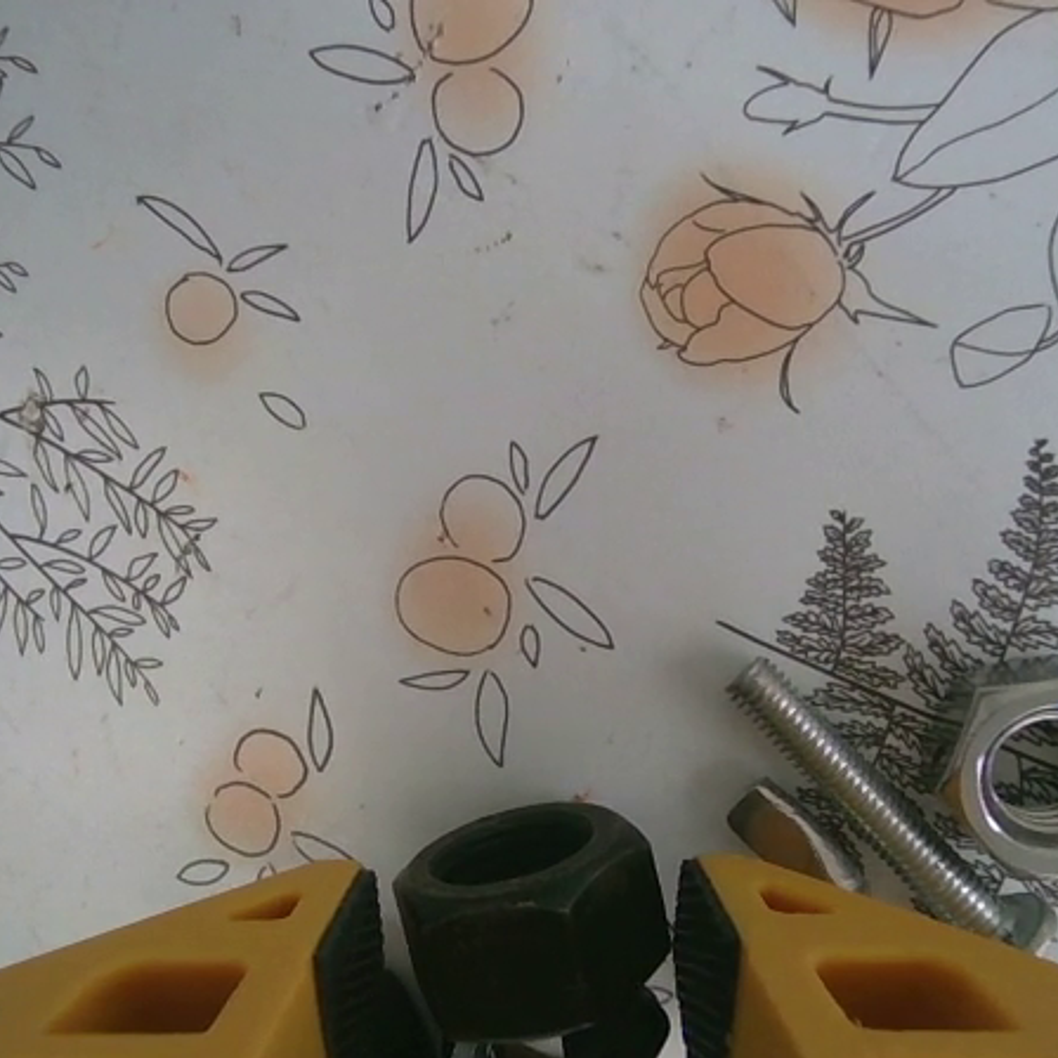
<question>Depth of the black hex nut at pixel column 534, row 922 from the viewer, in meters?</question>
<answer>about 0.082 meters</answer>
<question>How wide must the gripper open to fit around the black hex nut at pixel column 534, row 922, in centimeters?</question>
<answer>about 2.4 centimeters</answer>
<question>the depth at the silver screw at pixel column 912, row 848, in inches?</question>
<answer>about 3.5 inches</answer>
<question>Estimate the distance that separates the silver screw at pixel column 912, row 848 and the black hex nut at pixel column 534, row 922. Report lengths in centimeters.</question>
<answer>about 3.7 centimeters</answer>
